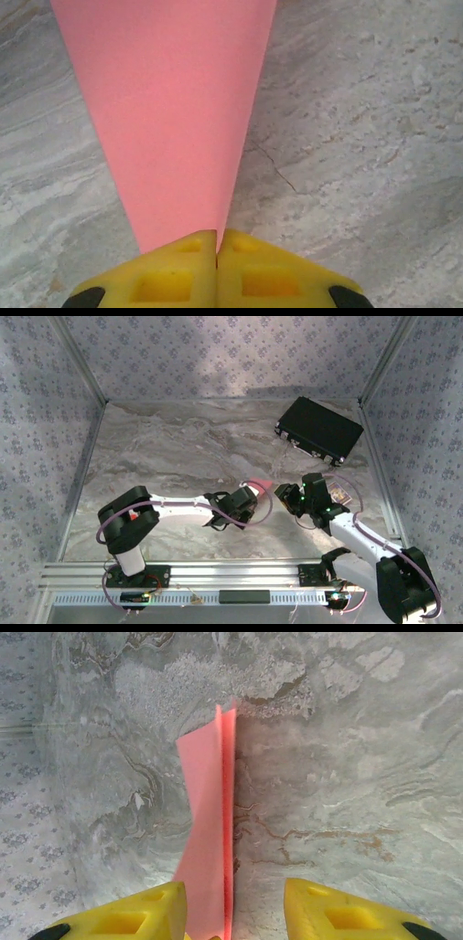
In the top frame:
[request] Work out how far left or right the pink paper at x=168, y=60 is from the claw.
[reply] 1.4 centimetres to the left
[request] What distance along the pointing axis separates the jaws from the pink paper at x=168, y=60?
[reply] ~3.8 centimetres
